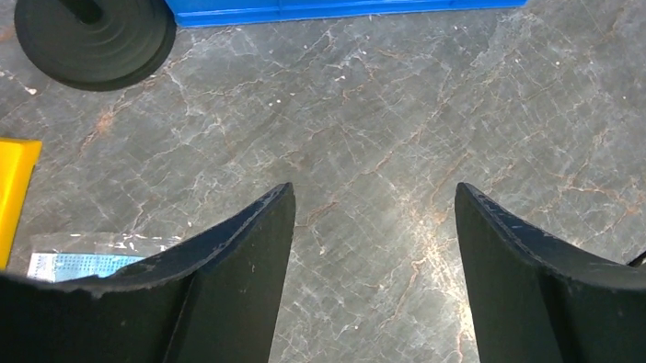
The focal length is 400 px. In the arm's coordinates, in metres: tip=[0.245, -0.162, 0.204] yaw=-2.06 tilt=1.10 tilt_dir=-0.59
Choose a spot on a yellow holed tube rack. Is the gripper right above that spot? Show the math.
Yellow holed tube rack: at (8, 153)
Spot straight below the gripper: (331, 211)
Offset right in the image ≈ -0.232 m
Offset up in the image ≈ 0.040 m
Image right, in the arm's axes = (cos(yaw), sin(yaw)) = (cos(-2.06), sin(-2.06)) = (-0.470, -0.883)
Image up, in the arm's axes = (-sin(yaw), cos(yaw)) = (0.883, -0.470)
Move = offset right × image right + offset up × image up = -0.232 × (-0.470, -0.883) + 0.040 × (0.883, -0.470) = (0.144, 0.186) m
Target = tip + move = (0.245, -0.162) + (0.144, 0.186) = (0.389, 0.024) m
Length of the move = √(0.144² + 0.186²) = 0.235 m
Lined up (within 0.02 m)? 0.235 ≥ 0.02, so no
